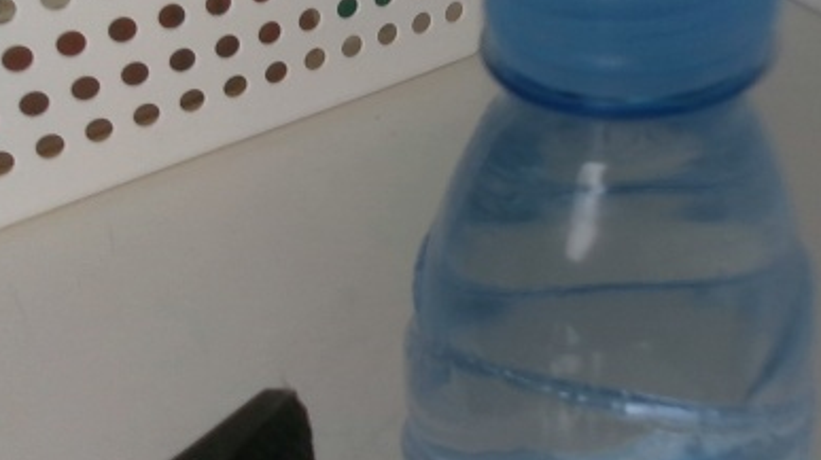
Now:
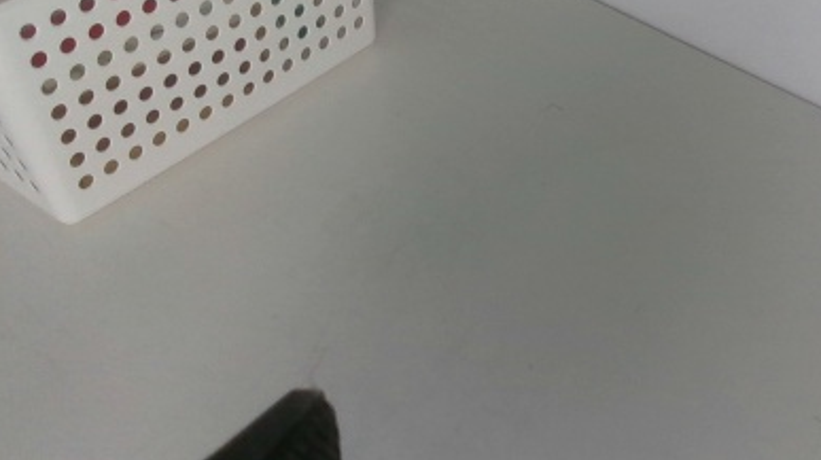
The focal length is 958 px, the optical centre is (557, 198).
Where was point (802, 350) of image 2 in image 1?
out of view
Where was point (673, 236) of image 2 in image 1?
out of view
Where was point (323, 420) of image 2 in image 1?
on the gripper
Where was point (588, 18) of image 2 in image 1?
out of view
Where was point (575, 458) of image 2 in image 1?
out of view
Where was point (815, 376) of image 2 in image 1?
out of view
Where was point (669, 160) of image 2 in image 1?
out of view
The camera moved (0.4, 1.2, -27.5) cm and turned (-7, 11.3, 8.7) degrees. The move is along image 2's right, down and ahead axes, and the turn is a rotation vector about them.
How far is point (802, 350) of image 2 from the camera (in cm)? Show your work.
Same point in image 1: out of view, so can't triangulate
Depth ≈ 48.7 cm
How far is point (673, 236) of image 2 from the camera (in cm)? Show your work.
Same point in image 1: out of view, so can't triangulate
Depth ≈ 54.6 cm
